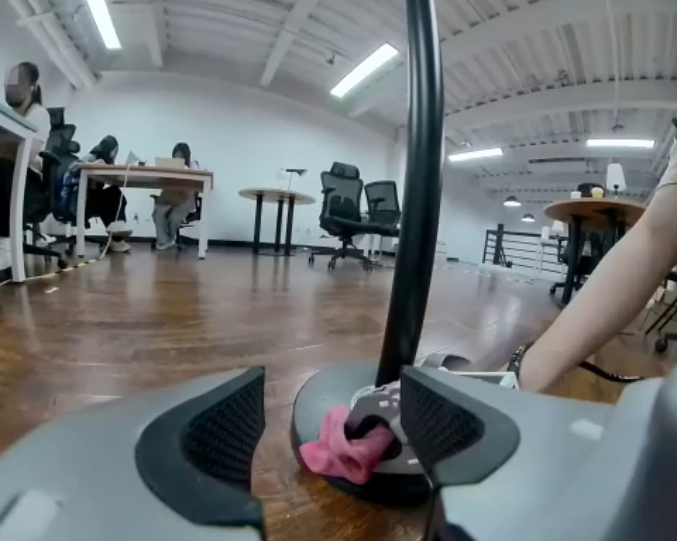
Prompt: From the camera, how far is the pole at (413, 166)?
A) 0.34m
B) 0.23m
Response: B)

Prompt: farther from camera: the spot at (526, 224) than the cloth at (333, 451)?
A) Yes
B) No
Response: A)

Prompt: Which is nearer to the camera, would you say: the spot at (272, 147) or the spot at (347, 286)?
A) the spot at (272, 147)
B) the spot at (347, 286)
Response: B)

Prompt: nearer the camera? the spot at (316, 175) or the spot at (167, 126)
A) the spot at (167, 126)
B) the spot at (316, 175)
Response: A)

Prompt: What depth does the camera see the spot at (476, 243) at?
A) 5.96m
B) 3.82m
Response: A)

